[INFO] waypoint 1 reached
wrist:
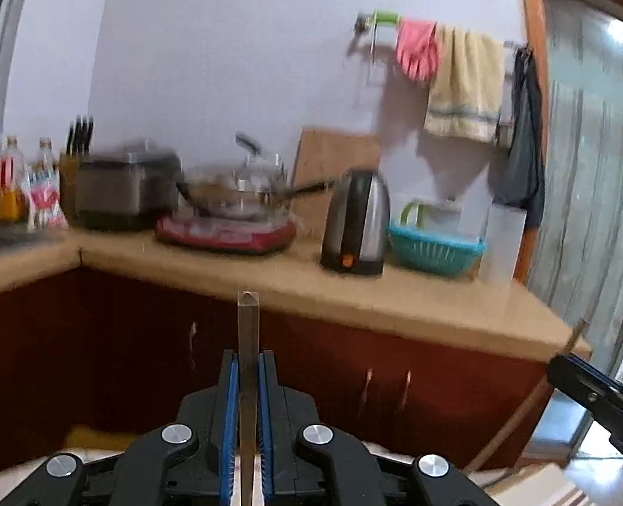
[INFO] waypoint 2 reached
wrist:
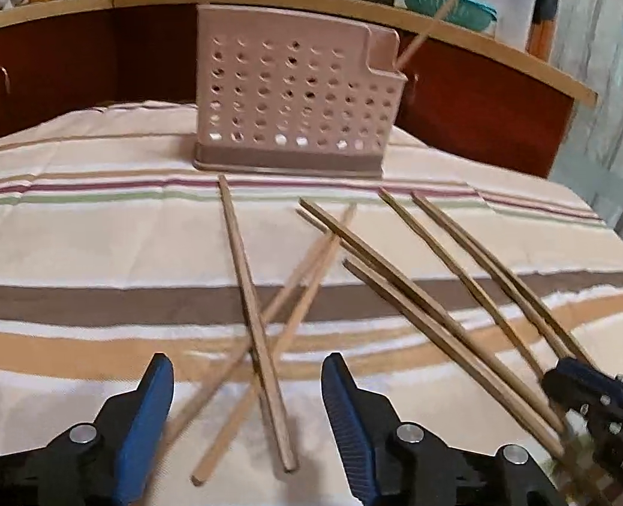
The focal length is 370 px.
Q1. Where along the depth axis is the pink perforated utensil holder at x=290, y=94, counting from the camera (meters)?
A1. 0.288 meters

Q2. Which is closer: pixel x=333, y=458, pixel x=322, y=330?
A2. pixel x=333, y=458

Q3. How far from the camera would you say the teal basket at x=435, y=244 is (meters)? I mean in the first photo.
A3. 0.862 meters

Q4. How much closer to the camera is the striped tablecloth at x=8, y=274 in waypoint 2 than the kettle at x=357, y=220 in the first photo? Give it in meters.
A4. 0.588 meters

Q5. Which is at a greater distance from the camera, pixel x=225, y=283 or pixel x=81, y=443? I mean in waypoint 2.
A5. pixel x=225, y=283

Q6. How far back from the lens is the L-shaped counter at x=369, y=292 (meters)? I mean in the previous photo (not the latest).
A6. 0.706 meters

